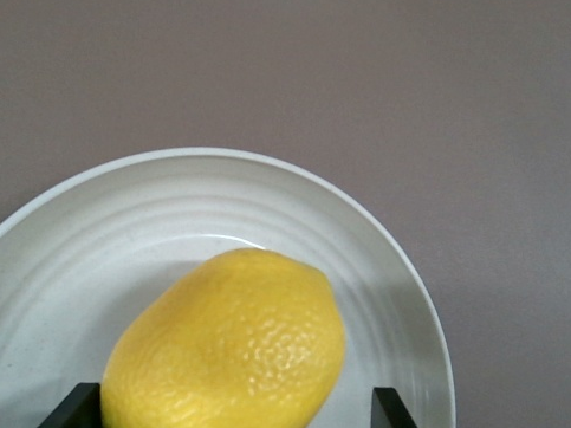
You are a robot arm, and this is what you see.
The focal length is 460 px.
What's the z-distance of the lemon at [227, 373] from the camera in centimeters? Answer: 12.0 centimeters
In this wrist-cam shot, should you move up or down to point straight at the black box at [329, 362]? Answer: Can't see any black box
